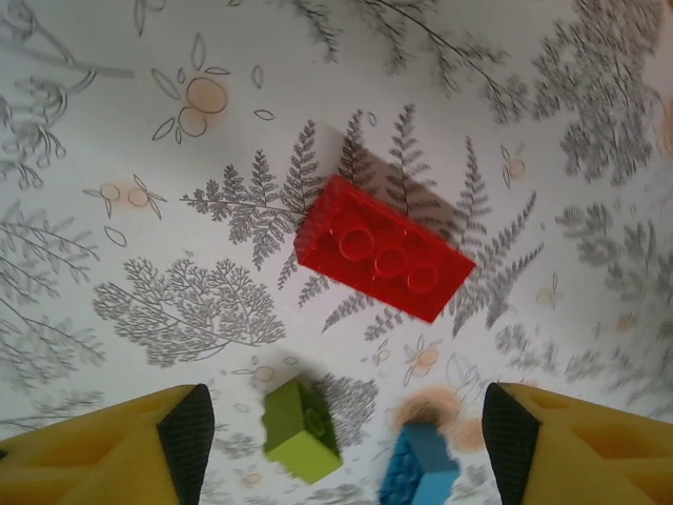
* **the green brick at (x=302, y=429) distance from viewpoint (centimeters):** 17
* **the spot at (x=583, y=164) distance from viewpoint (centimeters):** 18
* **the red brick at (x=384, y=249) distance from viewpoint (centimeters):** 15
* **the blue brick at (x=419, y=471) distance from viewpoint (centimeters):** 21
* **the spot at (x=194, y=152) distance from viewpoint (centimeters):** 14
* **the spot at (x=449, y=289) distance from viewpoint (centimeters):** 16
